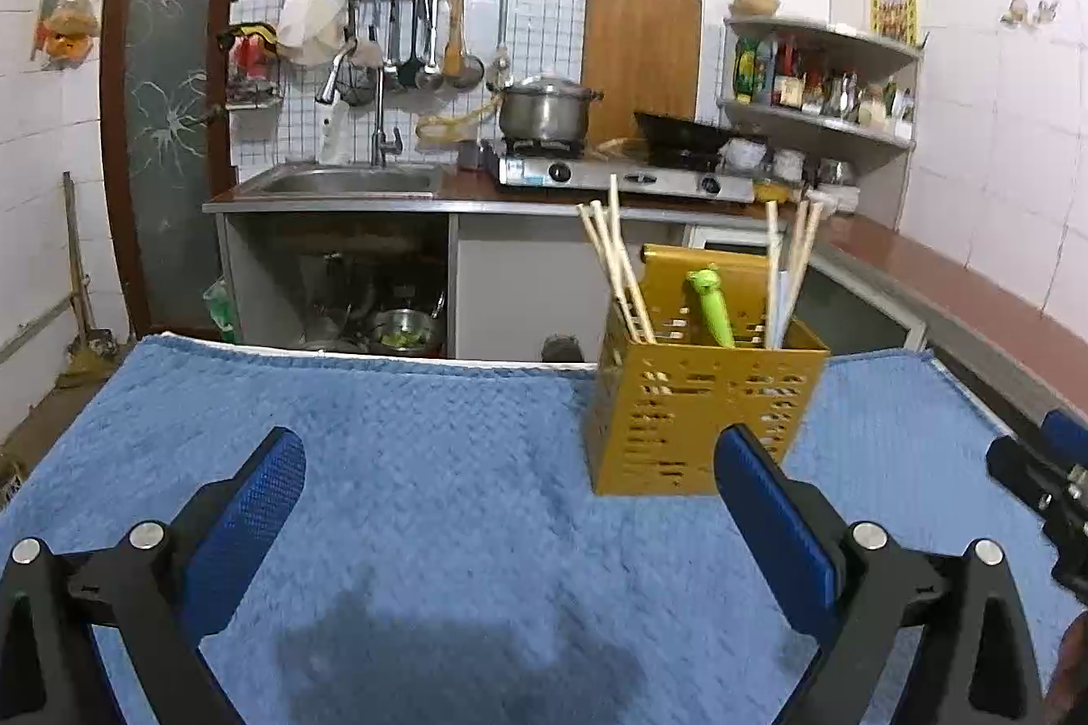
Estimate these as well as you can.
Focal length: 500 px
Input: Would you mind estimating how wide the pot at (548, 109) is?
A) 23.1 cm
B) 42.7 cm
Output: A
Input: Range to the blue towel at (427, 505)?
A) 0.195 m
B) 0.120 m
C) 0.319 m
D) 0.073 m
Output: C
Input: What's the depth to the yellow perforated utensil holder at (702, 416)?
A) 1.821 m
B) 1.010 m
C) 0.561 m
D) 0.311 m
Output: D
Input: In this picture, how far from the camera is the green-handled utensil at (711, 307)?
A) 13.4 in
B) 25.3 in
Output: A
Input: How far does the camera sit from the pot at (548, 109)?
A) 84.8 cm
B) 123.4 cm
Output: B
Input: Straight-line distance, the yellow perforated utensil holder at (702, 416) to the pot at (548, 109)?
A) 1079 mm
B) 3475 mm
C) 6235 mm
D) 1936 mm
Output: A
